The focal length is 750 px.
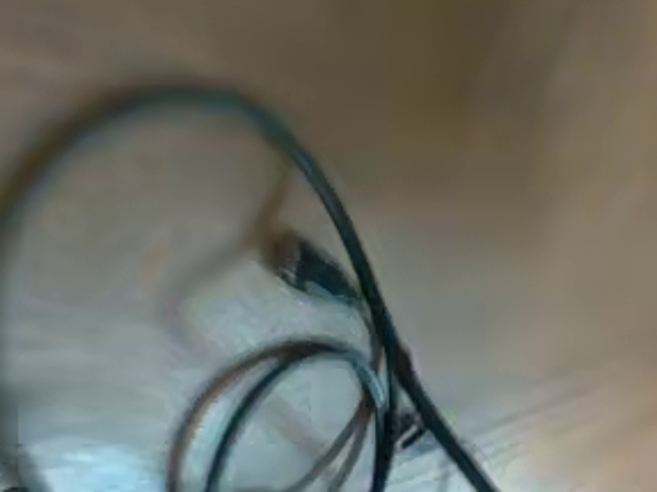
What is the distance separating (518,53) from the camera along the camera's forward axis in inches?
12.90

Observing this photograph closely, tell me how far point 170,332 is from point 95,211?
49 millimetres

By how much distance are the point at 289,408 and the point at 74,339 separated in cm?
10.1

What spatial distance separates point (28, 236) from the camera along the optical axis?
0.186m

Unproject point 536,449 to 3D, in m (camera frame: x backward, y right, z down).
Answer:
(-0.472, 0.133, 0.130)

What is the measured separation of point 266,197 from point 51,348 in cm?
8.2

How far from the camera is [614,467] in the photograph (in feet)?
1.974

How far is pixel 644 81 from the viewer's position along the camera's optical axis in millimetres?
433

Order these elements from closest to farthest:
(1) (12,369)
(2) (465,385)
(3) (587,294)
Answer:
(1) (12,369), (2) (465,385), (3) (587,294)

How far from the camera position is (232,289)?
24.2 cm

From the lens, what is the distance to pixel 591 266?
0.449 metres

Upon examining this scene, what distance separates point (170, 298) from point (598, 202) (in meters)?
0.293

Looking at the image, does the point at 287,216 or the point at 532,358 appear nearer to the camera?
the point at 287,216

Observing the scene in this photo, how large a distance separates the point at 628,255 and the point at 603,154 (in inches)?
3.92

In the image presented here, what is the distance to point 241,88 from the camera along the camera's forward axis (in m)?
0.223

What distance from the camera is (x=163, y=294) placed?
0.222m

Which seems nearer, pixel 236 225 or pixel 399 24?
pixel 236 225

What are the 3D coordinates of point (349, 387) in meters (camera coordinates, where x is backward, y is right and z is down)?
(-0.304, 0.008, 0.058)

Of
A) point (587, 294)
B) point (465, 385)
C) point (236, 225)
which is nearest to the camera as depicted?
point (236, 225)

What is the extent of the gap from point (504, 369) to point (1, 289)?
289 millimetres

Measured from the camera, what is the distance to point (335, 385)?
11.71 inches

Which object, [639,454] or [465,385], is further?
[639,454]

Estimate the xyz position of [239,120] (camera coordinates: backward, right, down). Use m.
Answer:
(-0.226, -0.027, -0.038)
